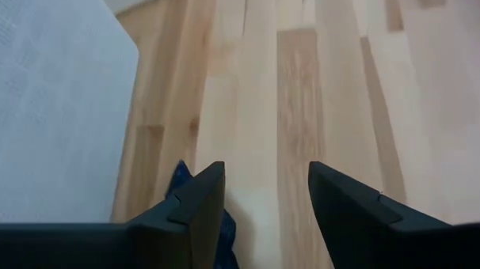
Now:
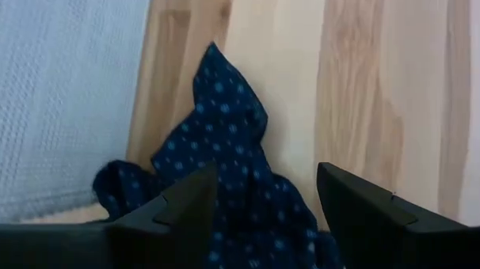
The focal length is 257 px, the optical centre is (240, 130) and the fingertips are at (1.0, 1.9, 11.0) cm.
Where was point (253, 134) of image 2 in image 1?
[221, 244]
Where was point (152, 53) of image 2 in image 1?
[130, 164]
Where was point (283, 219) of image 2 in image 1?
out of view
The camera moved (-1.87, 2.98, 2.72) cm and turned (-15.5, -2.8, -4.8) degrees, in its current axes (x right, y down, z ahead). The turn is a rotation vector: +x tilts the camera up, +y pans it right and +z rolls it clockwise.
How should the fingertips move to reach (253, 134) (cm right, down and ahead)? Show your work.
Match in image 1: (221, 244)
Lens distortion: small
With the camera's turn undone = (221, 244) rotated by (15.5, 2.8, 4.8) degrees = (229, 167)
Disparity in y = 167 - 134 = 33 px
Pixels from centre = 167 - 130 = 37 px
Depth = (focal length × move down - pixels from centre × move ahead) / disparity = (257 × 2.98 - 37 × 2.72) / 33 = (765.86 - 100.64) / 33 = 665.22 / 33 = 20.2 cm
Right of the camera = (x - centre x) × depth / focal length = (253 - 240) × 20.2 / 257 = 1.0 cm
Down from the camera = (y - centre y) × depth / focal length = (134 - 130) × 20.2 / 257 = 0.3 cm
Offset = (right, down, depth) - fingertips = (1.0, 0.3, 20.2) - (1.0, 1.9, 11.0) = (0.0, -1.6, 9.2) cm
Would the fingertips close on that exact spot? no
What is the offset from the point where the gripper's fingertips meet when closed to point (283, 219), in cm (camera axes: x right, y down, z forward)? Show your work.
Match in image 1: out of view, so can't triangulate
Depth by eye ≈ 18.6 cm
Right of the camera = (x - centre x) × depth / focal length = (283 - 240) × 18.6 / 257 = 3.1 cm
Down from the camera = (y - centre y) × depth / focal length = (219 - 130) × 18.6 / 257 = 6.4 cm
Offset = (right, down, depth) - fingertips = (3.1, 6.4, 18.6) - (1.0, 1.9, 11.0) = (2.1, 4.5, 7.6) cm
Would the fingertips close on that exact spot? no
